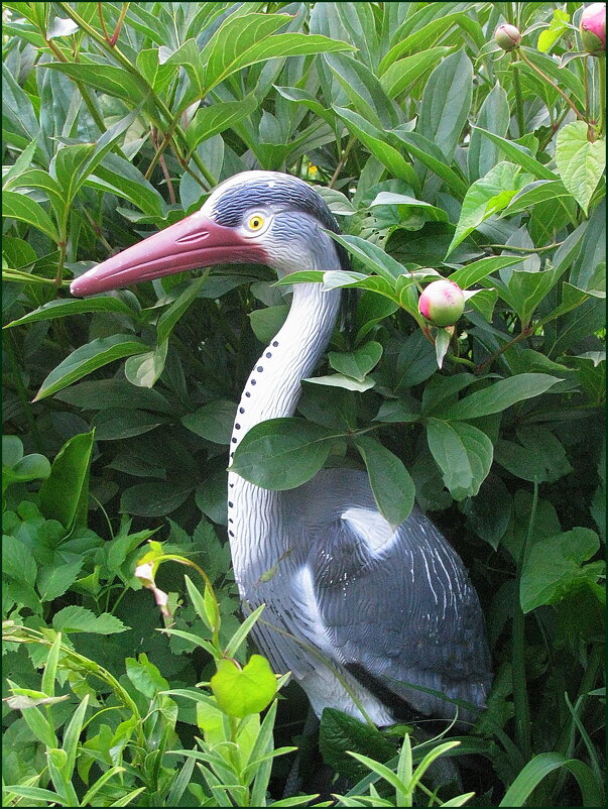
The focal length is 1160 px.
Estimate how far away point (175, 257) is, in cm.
90.3
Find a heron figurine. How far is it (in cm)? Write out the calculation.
Pixel: (333, 522)
Opposite edges: (212, 195), (405, 715)
Apparent span = sqrt((405 - 212)^2 + (715 - 195)^2) = 555 px
Real span: about 45.0 cm
Depth = focal length * real span / apparent span = 1160 * 45.0 / 555 = 94.1 cm
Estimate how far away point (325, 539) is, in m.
0.945
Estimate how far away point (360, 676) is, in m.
0.945
